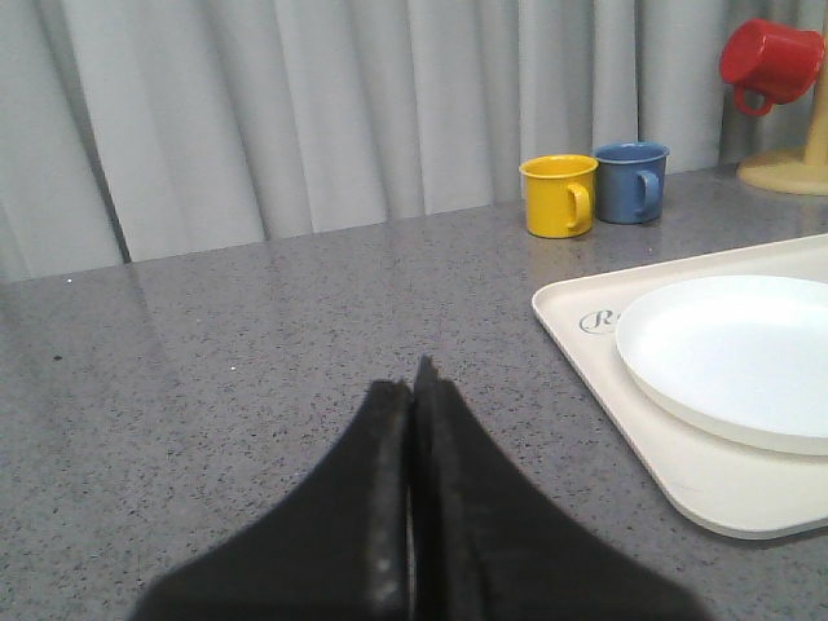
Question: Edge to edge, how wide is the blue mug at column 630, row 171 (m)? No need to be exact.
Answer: About 0.06 m across.

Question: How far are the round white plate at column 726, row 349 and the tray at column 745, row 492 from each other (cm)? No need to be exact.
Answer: Looks like 13 cm.

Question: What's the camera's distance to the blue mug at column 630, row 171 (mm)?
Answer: 628 mm from the camera.

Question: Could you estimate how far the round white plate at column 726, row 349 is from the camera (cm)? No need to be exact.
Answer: I'd say 42 cm.

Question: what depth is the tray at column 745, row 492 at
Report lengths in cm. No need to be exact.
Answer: Looks like 31 cm.

